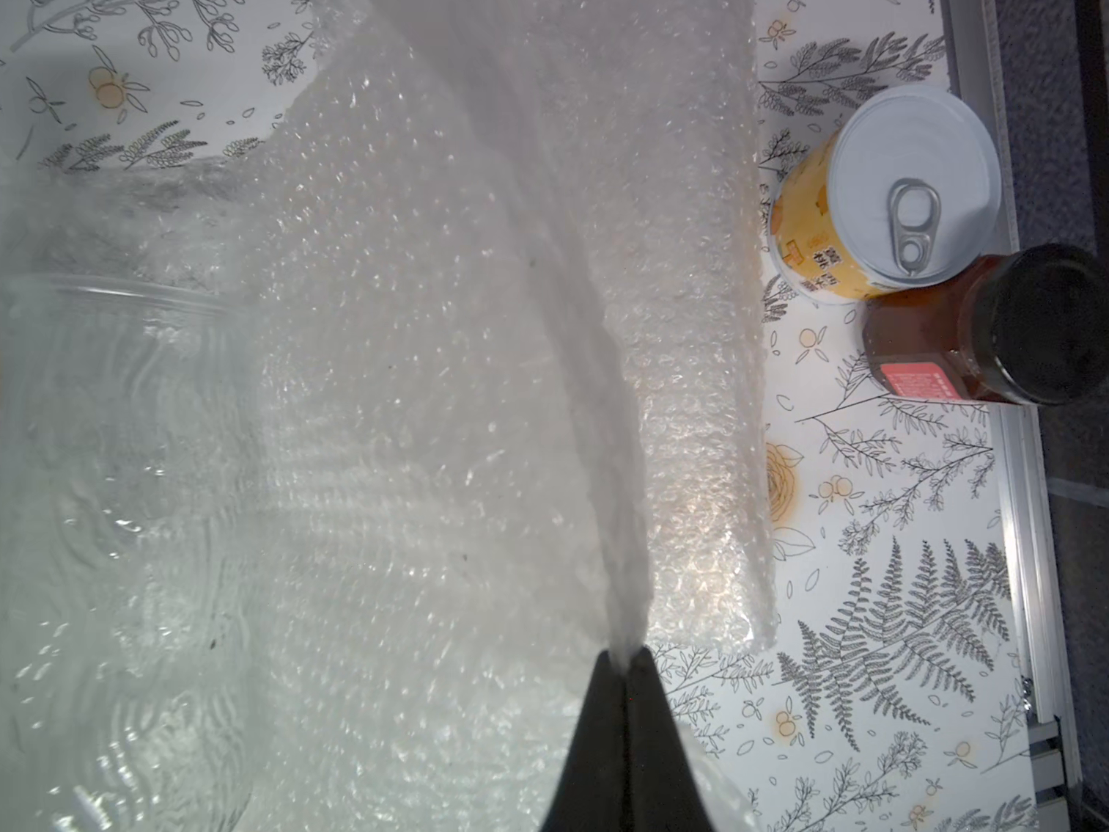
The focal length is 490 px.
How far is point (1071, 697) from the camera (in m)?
0.300
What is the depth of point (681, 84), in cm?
22.9
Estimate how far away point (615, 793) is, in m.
0.064
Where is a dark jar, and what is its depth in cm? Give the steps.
Location: (1010, 334)
Edges: (980, 257), (1007, 402)
Size in pixels = √((1007 - 980)² + (402 - 257)²) = 147 px
Physical size ≈ 5.7 cm
Depth = focal length · physical size / size in pixels = 490 · 5.7 / 147 = 19.0 cm
